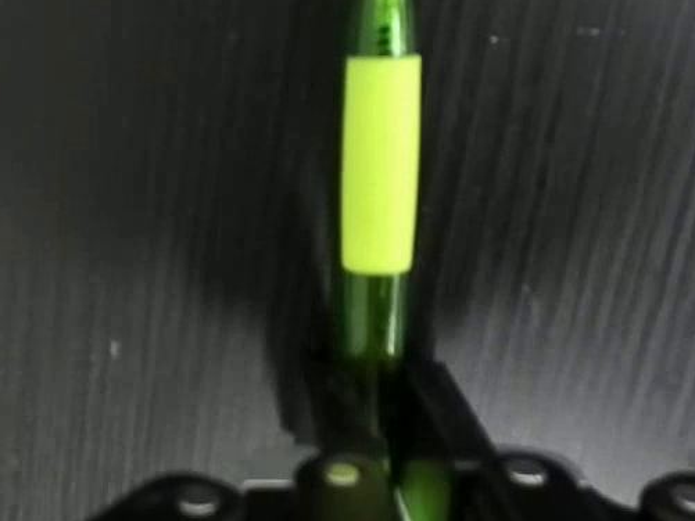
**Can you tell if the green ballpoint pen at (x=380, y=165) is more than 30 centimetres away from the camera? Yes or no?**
No.

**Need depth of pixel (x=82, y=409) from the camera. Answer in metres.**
0.184 metres.

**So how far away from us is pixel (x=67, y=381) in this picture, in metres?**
0.182 metres.

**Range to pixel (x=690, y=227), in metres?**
0.180 metres.

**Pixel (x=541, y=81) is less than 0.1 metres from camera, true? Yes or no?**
No.

